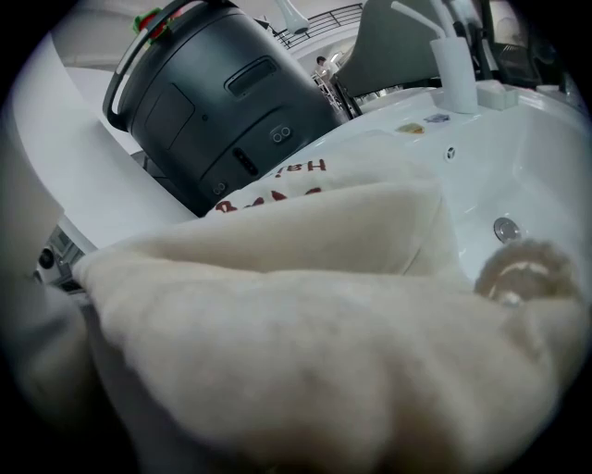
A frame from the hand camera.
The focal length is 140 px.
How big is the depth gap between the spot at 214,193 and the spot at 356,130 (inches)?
8.2 inches
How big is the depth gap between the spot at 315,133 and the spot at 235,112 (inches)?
2.3 inches
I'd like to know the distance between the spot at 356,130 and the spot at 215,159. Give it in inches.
13.6 inches
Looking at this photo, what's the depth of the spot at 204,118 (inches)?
9.8 inches
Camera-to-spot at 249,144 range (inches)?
12.1 inches
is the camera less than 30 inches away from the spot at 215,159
yes
